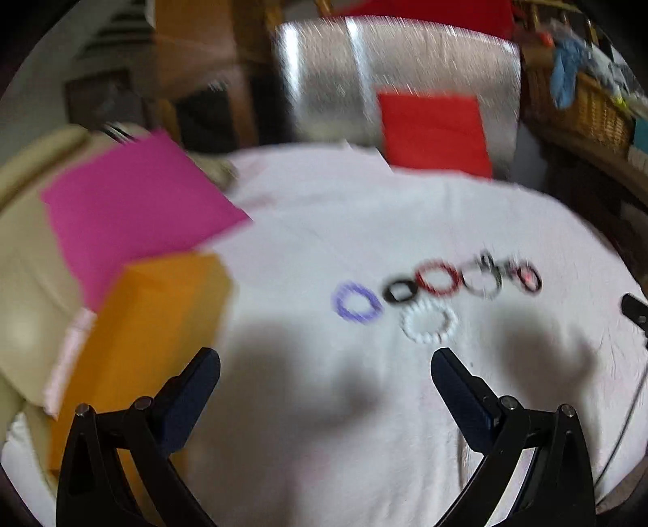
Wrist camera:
Find the real distance, not the image one, between the spot at pixel x=392, y=83 and the spot at pixel x=367, y=372. Measure in cm. A rough figure will do. The straight-line distance between the spot at pixel x=392, y=83 and the spot at pixel x=367, y=372 is 99 cm.
How far back from the lens is the spot at pixel x=143, y=281 in cm? A rough figure will do. From where the picture was taken, the spot at pixel x=143, y=281 is about 32 cm away.
The spot at pixel x=261, y=441 or the spot at pixel x=301, y=131, farther from camera? Comparing how far the spot at pixel x=261, y=441 and the spot at pixel x=301, y=131 are from the camera, the farther is the spot at pixel x=301, y=131.
